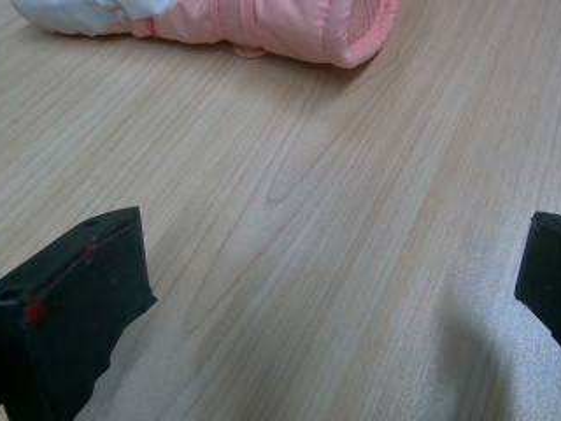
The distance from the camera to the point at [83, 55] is 7.8 in.
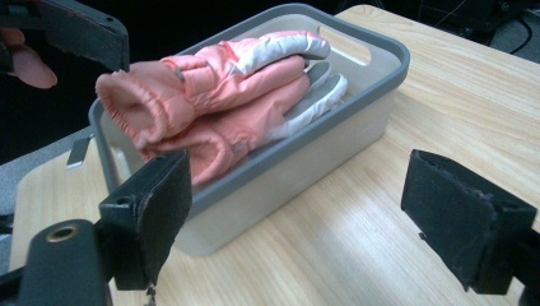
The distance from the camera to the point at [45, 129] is 44.5 in.
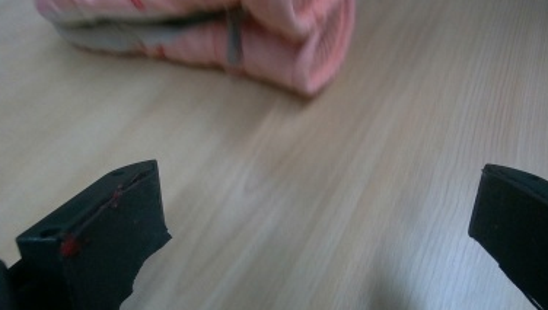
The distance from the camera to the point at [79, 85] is 8.0 in.
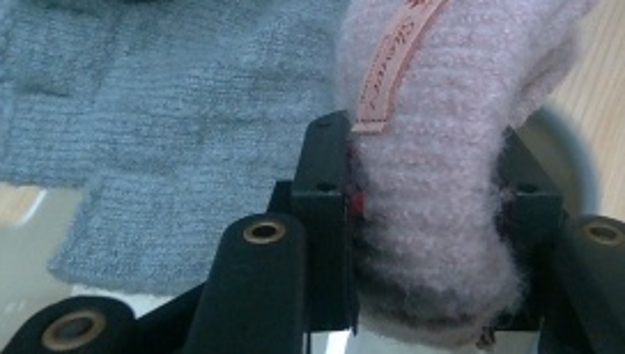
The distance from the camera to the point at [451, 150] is 3.1 in.
